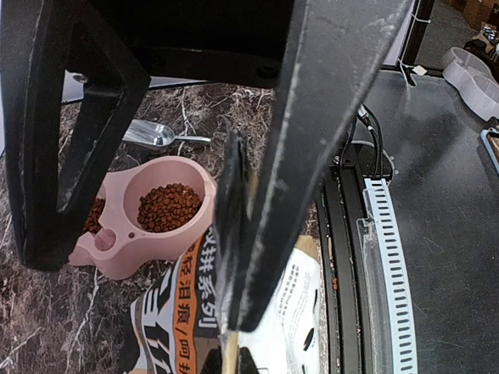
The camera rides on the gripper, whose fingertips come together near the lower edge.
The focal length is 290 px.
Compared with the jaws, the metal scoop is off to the left.
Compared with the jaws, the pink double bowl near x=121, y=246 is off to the left.
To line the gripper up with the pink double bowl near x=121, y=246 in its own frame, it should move 13.8cm left and 11.3cm down.
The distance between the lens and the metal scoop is 47.4cm.
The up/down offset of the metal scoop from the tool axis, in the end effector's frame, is 0.1cm up.
